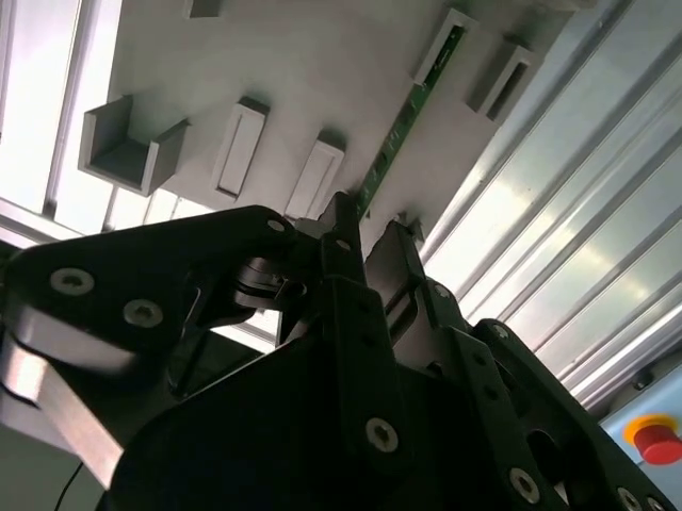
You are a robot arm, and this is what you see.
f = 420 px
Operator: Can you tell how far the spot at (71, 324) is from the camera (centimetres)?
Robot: 6.4 centimetres
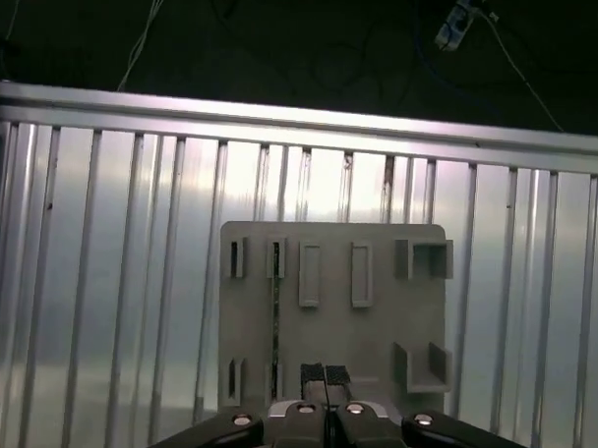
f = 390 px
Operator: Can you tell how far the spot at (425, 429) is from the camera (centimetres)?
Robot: 10.9 centimetres
